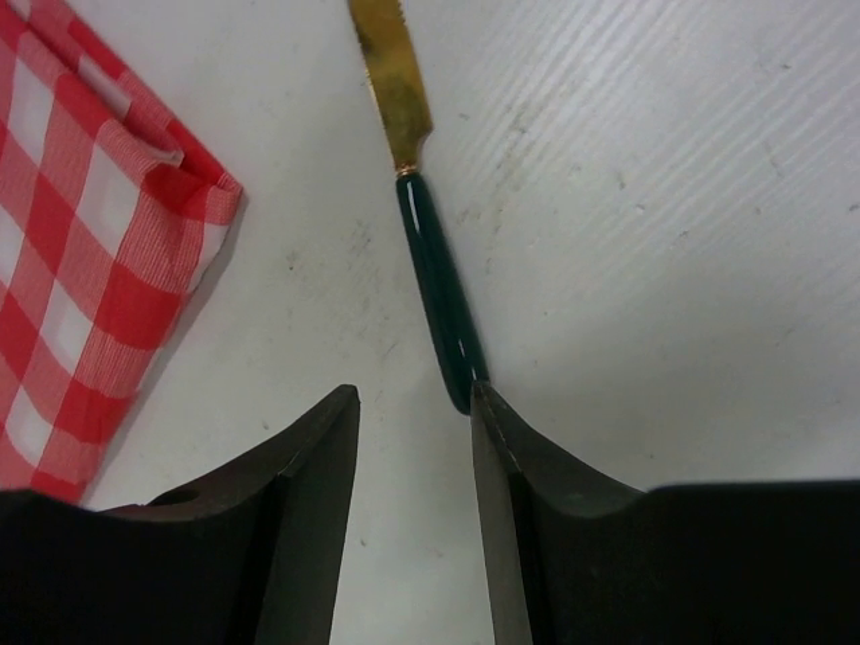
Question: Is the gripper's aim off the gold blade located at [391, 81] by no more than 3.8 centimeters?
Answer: no

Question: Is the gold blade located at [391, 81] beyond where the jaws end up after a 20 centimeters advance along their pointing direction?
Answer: no

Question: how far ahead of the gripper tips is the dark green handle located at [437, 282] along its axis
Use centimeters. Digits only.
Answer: 3.9

